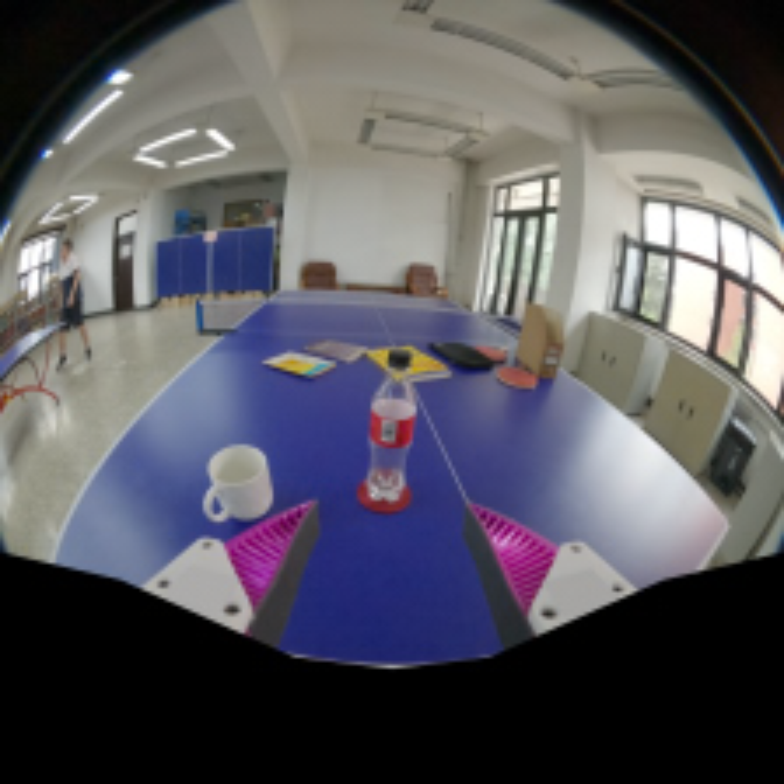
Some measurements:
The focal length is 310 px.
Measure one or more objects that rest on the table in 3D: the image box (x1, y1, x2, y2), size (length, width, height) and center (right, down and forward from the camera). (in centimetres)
white mug: [203, 444, 273, 522], [10.9, 9.3, 9.1], [-22.8, 14.4, 39.9] cm

